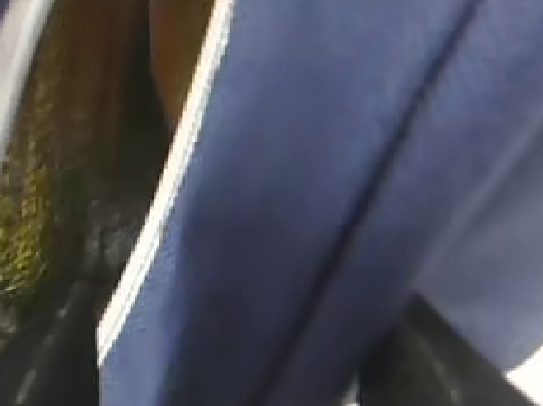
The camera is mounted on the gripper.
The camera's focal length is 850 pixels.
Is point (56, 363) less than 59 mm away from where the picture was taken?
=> No
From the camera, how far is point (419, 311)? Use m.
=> It's roughly 0.107 m from the lens.
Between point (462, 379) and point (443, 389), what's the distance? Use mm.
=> I'd say 3 mm.
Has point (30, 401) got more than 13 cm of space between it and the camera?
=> No
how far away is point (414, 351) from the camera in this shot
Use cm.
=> Around 9.8 cm.
